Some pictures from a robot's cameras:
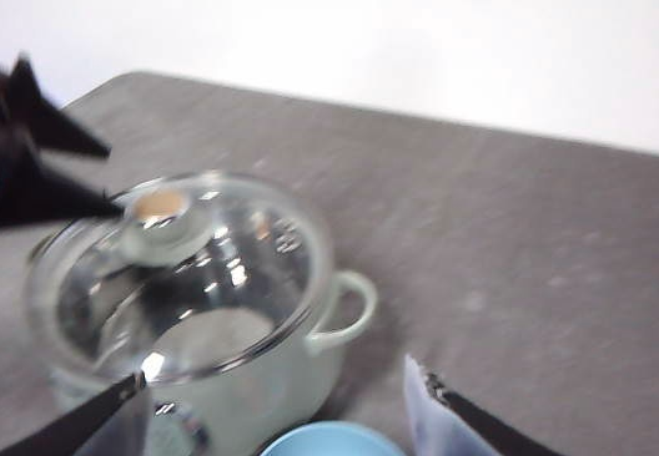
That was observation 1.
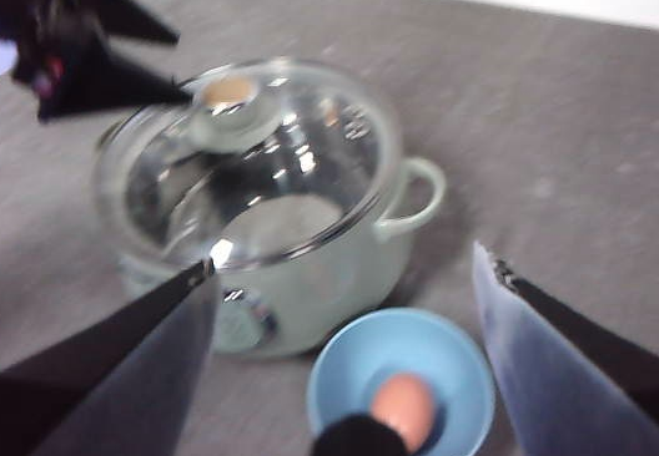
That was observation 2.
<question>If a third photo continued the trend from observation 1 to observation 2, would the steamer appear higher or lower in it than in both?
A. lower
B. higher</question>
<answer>B</answer>
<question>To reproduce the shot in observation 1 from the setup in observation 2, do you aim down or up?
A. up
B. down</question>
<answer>A</answer>
